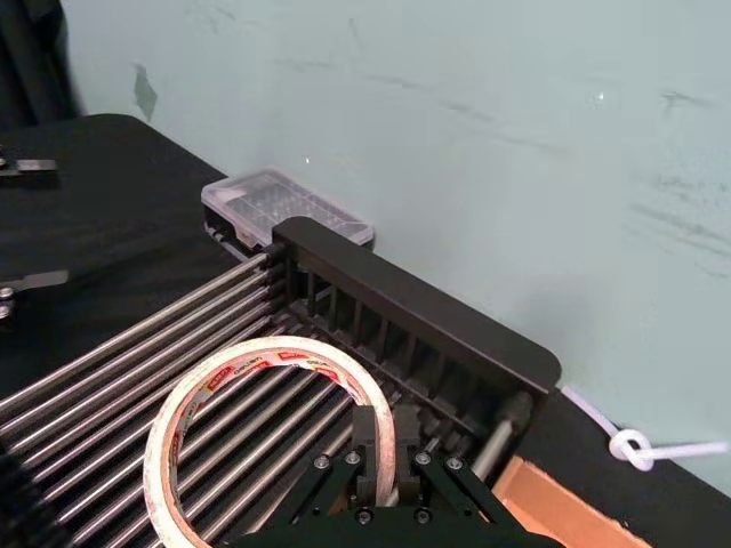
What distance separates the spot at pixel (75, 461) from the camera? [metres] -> Looks like 0.265 metres.
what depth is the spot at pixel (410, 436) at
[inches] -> Looks like 6.3 inches.
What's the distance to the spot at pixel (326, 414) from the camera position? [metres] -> 0.297 metres.
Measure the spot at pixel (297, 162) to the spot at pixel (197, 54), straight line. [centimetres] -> About 18.5 centimetres apart.
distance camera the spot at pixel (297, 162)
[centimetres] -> It's roughly 46.0 centimetres from the lens.
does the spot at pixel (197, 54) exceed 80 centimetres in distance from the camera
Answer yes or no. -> No
